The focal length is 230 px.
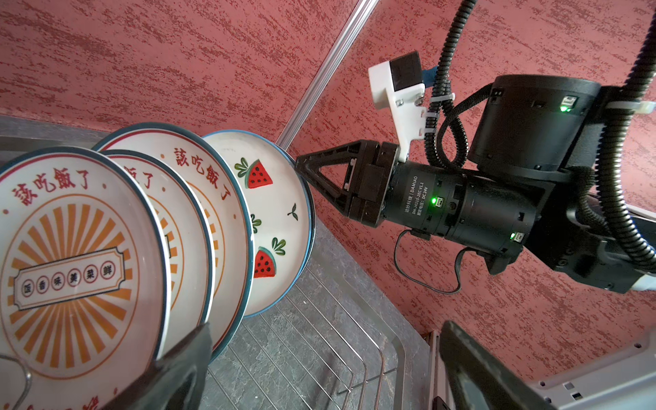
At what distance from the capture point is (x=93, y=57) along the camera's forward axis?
360mm

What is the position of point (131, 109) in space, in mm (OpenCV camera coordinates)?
(-376, -170, 445)

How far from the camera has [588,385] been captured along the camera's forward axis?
0.290m

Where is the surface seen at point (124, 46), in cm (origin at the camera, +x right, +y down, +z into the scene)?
(-33.1, -24.1, 37.8)

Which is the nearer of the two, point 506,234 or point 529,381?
point 506,234

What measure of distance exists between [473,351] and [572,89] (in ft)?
0.537

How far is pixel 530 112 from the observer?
0.490 ft

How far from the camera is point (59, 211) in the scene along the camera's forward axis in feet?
0.523

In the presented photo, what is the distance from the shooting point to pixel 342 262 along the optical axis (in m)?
0.607

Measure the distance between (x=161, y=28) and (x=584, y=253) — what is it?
604 mm

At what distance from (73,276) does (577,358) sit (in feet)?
2.861

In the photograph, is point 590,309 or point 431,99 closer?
point 431,99

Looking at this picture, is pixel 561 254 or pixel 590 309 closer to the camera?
pixel 561 254

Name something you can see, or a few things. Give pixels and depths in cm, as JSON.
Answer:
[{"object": "blue-rimmed watermelon plate", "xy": [280, 213], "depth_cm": 27.1}]

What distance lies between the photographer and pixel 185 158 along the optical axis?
0.194 meters

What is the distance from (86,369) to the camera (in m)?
0.144

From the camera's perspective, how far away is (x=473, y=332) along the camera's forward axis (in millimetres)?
610

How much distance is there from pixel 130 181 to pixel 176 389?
118 mm
